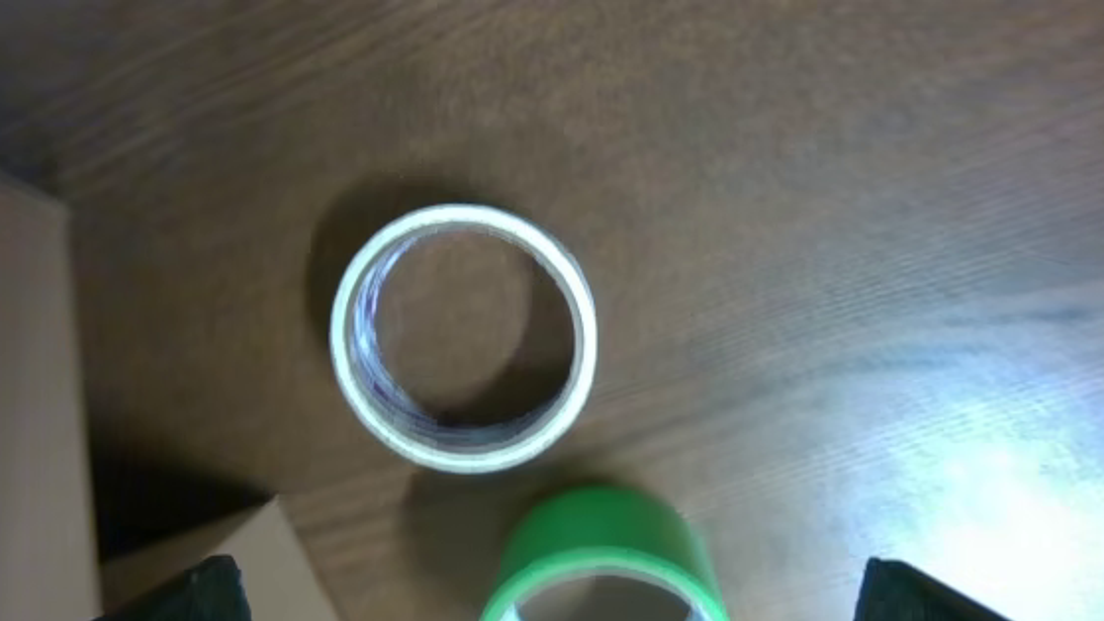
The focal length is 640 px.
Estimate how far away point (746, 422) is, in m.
0.241
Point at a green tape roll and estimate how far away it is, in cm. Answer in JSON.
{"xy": [596, 532], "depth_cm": 21.5}
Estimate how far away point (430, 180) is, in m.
0.228
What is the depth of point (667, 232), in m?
0.227
